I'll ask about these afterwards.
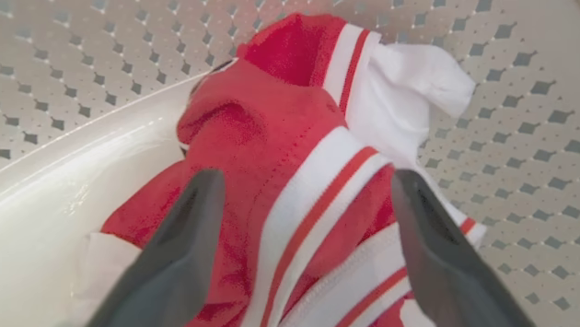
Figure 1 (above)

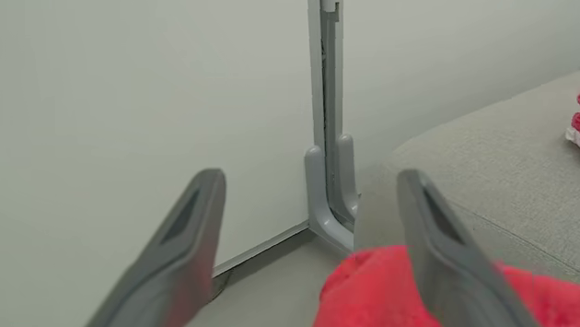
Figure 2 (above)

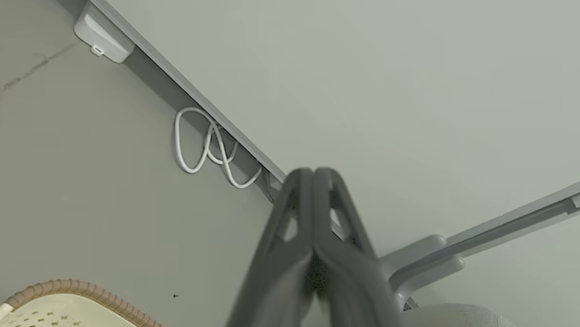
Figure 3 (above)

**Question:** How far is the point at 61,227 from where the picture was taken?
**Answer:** 58.1 centimetres.

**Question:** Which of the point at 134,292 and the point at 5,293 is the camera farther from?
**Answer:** The point at 134,292.

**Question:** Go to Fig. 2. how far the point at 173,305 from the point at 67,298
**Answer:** 70.2 centimetres.

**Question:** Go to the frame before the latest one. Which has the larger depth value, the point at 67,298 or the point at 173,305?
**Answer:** The point at 67,298.

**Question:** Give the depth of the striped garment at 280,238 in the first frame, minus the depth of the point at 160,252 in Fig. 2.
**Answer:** 4.7 centimetres.

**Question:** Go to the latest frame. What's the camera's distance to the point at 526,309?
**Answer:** 99.6 centimetres.

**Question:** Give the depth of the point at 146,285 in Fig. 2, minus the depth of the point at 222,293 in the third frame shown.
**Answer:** -64.7 centimetres.

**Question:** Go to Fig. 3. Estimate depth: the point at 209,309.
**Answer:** 69.2 centimetres.

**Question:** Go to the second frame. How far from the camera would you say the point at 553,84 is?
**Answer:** 76.9 centimetres.

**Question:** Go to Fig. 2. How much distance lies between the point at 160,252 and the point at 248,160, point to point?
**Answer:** 70.1 centimetres.

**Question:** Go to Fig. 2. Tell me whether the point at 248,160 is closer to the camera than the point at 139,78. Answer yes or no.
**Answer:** No.

